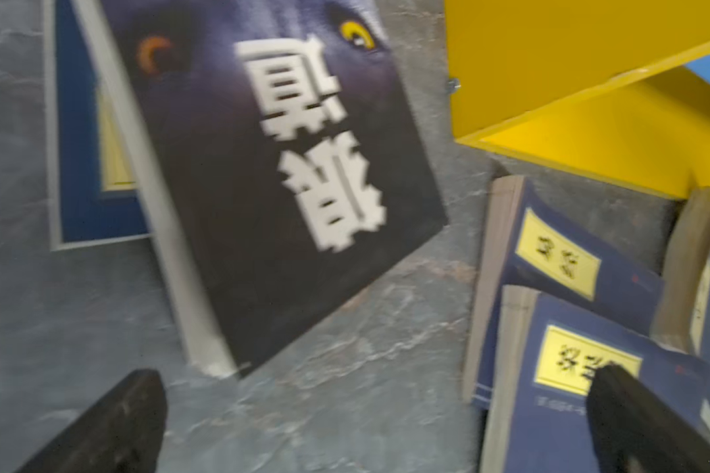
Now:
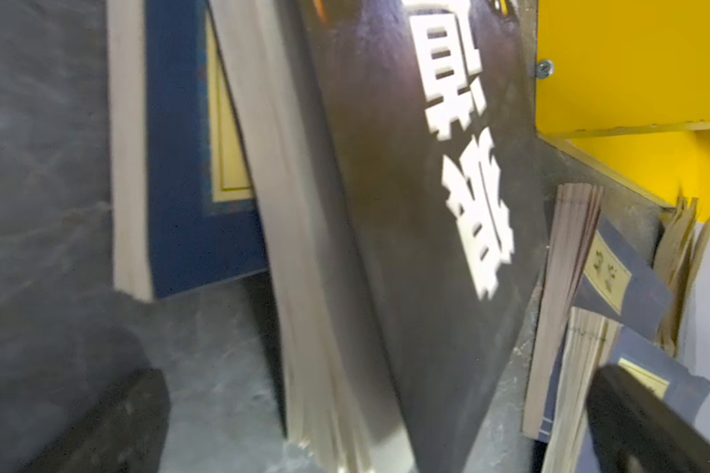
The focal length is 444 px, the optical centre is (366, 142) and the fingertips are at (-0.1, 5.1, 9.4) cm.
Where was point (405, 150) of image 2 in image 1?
[234, 147]
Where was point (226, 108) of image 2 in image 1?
[113, 137]
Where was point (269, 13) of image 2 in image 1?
[116, 75]
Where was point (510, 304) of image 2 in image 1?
[369, 259]
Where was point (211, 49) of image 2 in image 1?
[102, 103]
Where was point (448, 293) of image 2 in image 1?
[278, 242]
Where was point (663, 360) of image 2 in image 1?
[621, 334]
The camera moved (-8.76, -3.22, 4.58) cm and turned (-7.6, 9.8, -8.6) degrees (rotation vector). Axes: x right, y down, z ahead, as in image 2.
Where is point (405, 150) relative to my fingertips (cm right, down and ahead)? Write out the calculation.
In image 1: (234, 147)
Lens distortion: small
Without the rotation = (234, 147) rotated by (7.6, -9.8, 8.6) degrees = (150, 59)
Disparity in x = 150 - 405 = -255 px
Pixels from centre = 150 - 366 = -216 px
Depth = (focal length × move right - pixels from centre × move ahead) / disparity = (444 × (-8.76) - (-216) × 4.58) / (-255) = (-3889.44 - (-989.28)) / (-255) = -2900.16 / (-255) = 11.4 cm
Right of the camera = (x - centre x) × depth / focal length = (405 - 366) × 11.4 / 444 = 1.0 cm
Down from the camera = (y - centre y) × depth / focal length = (150 - 142) × 11.4 / 444 = 0.2 cm
From the fingertips = (right, down, depth) - fingertips = (1.0, 0.2, 11.4) - (-0.1, 5.1, 9.4) = (1.1, -4.9, 2.0) cm
Between the fingers? no
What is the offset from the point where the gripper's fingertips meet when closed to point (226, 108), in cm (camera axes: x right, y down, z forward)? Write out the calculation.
In image 1: (113, 137)
Lens distortion: small
Without the rotation = (113, 137) rotated by (7.6, -9.8, 8.6) degrees = (4, 24)
Disparity in x = 4 - 226 = -222 px
Pixels from centre = 4 - 366 = -362 px
Depth = (focal length × move right - pixels from centre × move ahead) / disparity = (444 × (-8.76) - (-362) × 4.58) / (-222) = (-3889.44 - (-1657.96)) / (-222) = -2231.48 / (-222) = 10.1 cm
Right of the camera = (x - centre x) × depth / focal length = (226 - 366) × 10.1 / 444 = -3.2 cm
Down from the camera = (y - centre y) × depth / focal length = (108 - 142) × 10.1 / 444 = -0.8 cm
From the fingertips = (right, down, depth) - fingertips = (-3.2, -0.8, 10.1) - (-0.1, 5.1, 9.4) = (-3.1, -5.9, 0.7) cm
Between the fingers? no
